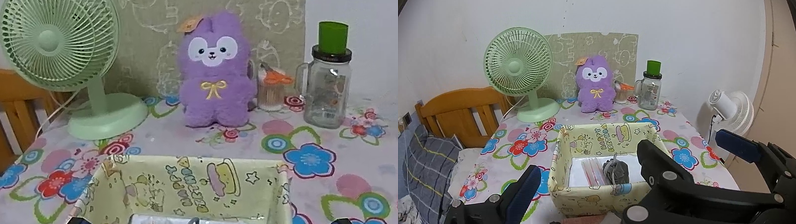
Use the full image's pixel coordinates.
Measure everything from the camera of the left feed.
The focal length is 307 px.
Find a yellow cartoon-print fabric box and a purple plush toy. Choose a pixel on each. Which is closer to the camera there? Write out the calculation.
Yellow cartoon-print fabric box: at (242, 185), depth ~ 31.7 cm
Purple plush toy: at (214, 75), depth ~ 53.0 cm
Depths: 31.7 < 53.0
Closer: yellow cartoon-print fabric box
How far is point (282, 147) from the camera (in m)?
0.490
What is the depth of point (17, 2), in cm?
37.7
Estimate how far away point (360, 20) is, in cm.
55.0
